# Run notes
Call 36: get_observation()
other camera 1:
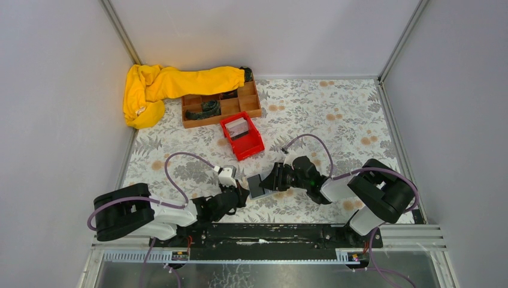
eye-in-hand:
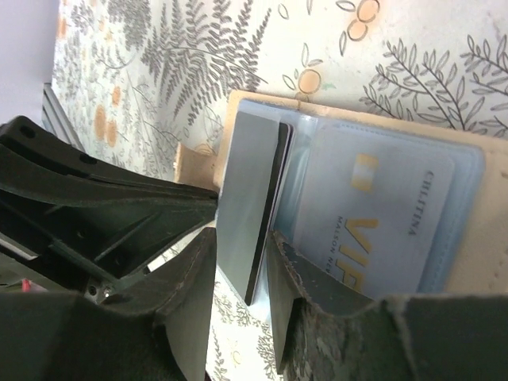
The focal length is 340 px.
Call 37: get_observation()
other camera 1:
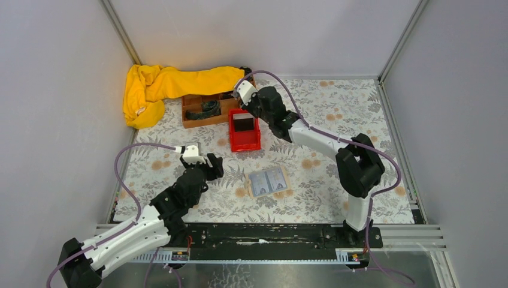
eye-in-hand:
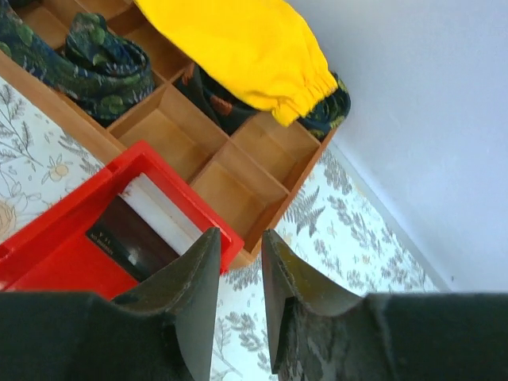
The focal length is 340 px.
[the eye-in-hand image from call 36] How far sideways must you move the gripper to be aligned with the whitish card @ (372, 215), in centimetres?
right 4.6

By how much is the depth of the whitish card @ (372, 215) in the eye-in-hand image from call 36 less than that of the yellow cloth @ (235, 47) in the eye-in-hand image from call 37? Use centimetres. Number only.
21.4

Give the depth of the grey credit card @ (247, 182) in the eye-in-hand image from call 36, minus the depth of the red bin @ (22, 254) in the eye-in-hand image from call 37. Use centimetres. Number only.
-5.9

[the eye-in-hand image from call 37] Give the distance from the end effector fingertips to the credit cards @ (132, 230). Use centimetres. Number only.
16.4

